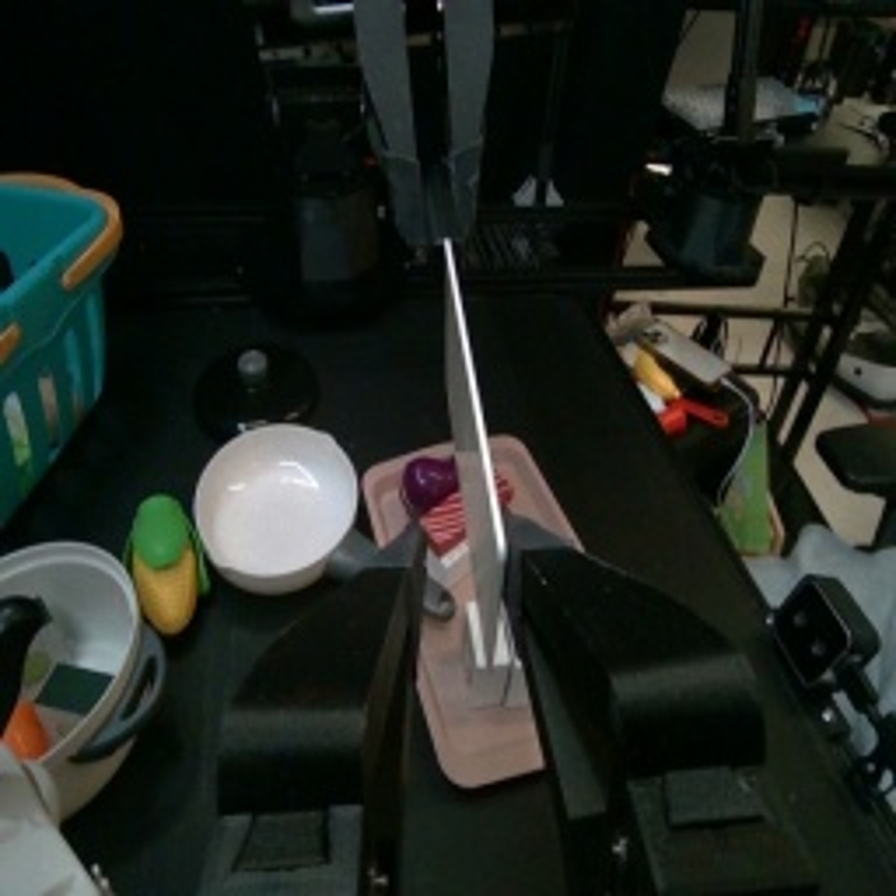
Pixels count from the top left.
Distance of the white bowl at (271, 505) from the lens? In centimetres, please. Just the number.
42.1
Teleop here, how wide is the white bowl at (271, 505) so I can set the jaws? In centimetres, please. Just the number.
11.3
Not the pixel distance, the real one: how far is the white bowl at (271, 505) from the pink tray at (474, 747)? In centimetres, please. Just the number.
20.6
What is the distance between the camera and the pink tray? In centimetres, please. Just the number.
32.5
